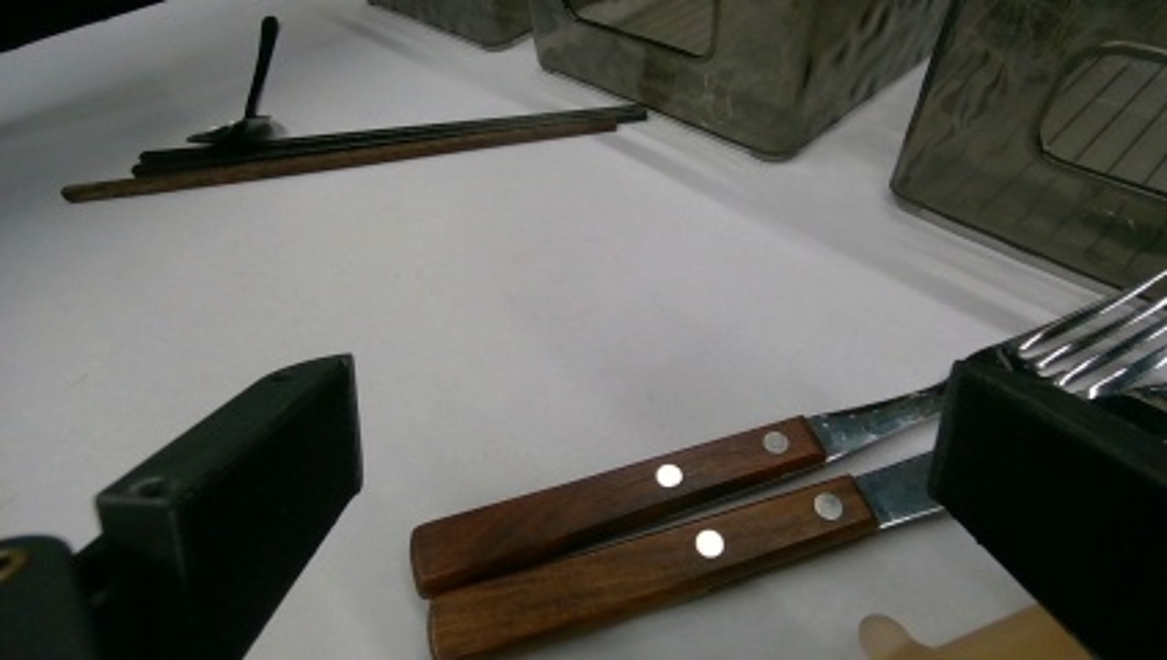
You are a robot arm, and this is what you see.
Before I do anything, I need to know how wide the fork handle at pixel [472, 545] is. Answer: 0.5 inches
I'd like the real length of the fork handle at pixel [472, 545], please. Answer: 3.7 inches
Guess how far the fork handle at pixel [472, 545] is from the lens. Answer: 5.1 inches
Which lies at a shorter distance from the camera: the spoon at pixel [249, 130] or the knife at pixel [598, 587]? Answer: The knife
